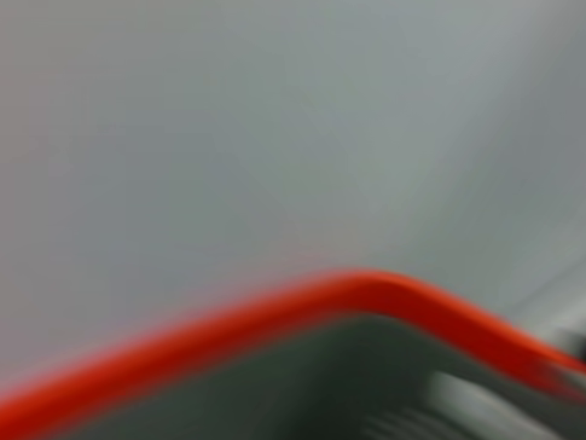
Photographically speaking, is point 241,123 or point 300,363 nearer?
point 241,123

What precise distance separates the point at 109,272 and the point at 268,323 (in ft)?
0.335

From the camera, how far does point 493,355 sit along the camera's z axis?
38.0cm

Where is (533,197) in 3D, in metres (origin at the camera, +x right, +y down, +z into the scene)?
(0.202, -0.019, 0.628)

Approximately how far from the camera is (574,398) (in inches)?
13.87

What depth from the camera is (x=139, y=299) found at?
13.41 inches

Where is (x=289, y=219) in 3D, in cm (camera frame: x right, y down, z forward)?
(-0.2, 0.0, 39.5)

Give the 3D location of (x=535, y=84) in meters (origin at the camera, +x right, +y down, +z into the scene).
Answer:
(0.171, -0.096, 0.529)

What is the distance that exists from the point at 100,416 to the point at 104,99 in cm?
15.1

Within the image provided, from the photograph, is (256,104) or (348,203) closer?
(256,104)

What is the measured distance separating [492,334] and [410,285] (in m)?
0.050

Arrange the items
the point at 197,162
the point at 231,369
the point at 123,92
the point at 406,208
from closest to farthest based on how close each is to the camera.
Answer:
the point at 123,92 < the point at 197,162 < the point at 231,369 < the point at 406,208

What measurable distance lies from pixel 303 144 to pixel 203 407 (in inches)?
5.82

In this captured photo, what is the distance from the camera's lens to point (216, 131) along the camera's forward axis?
326mm

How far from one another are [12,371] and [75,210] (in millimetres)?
76

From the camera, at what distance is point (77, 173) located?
0.937 feet

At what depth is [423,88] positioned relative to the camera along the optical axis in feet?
1.408

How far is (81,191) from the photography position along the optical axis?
0.291 m

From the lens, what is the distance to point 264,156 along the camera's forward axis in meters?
0.357

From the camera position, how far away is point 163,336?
356 millimetres

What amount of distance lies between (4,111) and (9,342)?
0.101 metres

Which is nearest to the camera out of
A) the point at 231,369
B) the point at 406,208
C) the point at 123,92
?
the point at 123,92
